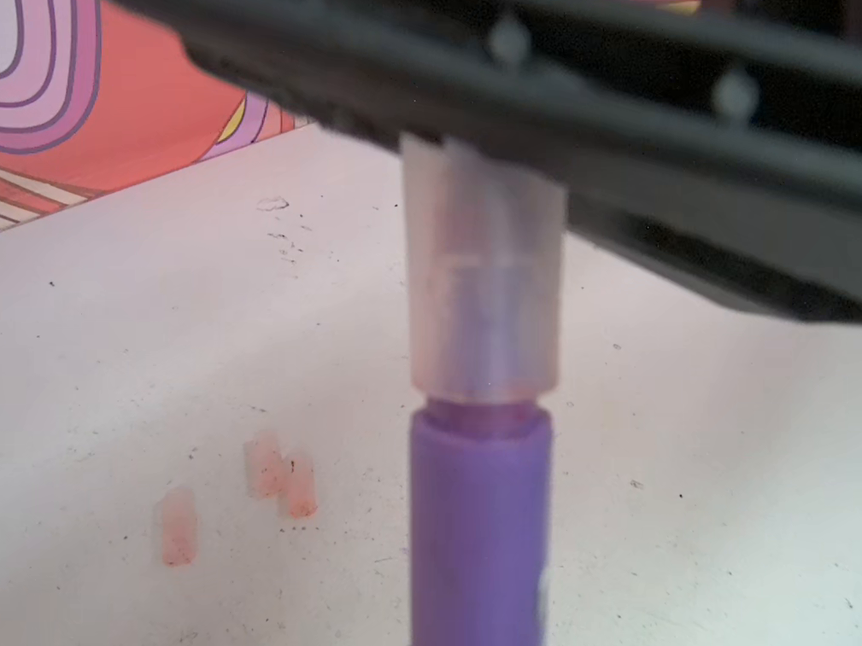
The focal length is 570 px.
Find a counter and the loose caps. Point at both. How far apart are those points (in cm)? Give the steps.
Counter: at (752, 531), depth ~ 34.9 cm
Loose caps: at (175, 527), depth ~ 31.0 cm
Difference across the image ~ 33.0 cm
Depth difference = 34.9 - 31.0 = 3.9 cm
Total distance = sqrt(difference across the image**2 + depth difference**2) = sqrt(33.0**2 + 3.9**2) = 33.2 cm
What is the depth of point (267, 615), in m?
0.283
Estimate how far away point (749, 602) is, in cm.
31.7
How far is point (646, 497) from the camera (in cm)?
35.8
